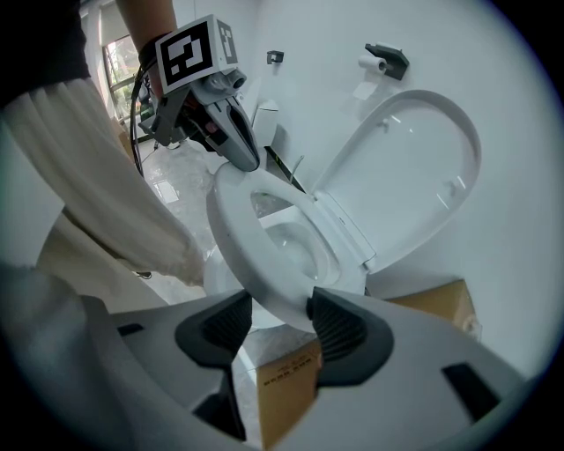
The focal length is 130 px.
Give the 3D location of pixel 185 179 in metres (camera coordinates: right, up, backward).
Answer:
(-0.903, 0.412, -1.038)

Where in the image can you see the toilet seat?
[231, 242]

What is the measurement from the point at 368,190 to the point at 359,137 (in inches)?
6.81

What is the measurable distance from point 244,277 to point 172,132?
0.198 metres

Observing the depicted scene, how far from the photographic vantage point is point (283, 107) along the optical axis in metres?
0.974

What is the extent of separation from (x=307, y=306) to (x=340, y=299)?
0.117ft

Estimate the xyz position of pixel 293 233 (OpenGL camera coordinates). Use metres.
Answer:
(0.044, -0.041, -0.517)

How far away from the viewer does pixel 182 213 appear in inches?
33.86

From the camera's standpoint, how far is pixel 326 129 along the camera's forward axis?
0.688 meters

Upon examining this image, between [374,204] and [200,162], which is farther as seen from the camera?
[200,162]

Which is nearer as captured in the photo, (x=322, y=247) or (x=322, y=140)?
(x=322, y=247)

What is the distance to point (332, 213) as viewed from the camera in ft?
1.544

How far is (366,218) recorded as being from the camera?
0.407 m

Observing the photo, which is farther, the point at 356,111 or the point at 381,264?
the point at 356,111

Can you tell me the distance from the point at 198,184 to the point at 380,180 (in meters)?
1.267

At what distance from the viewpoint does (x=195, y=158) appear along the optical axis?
3.984 feet

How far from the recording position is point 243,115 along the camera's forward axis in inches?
6.30

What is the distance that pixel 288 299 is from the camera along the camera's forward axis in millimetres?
88
